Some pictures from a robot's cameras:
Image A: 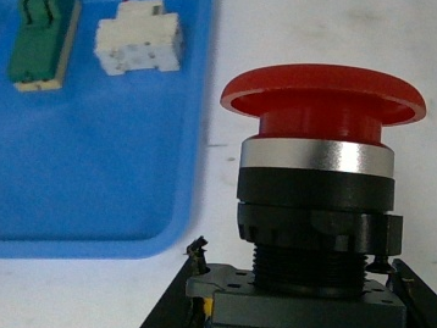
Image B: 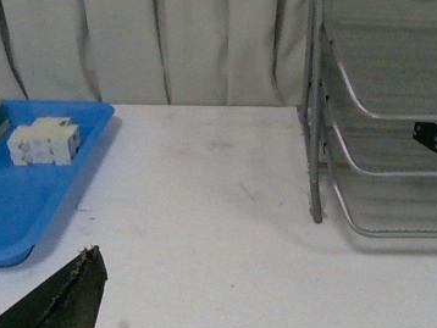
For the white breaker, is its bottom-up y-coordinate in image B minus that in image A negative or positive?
negative
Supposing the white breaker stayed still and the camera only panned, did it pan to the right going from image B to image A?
no
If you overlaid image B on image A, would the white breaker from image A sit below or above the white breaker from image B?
above
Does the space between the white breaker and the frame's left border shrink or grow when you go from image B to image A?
grow
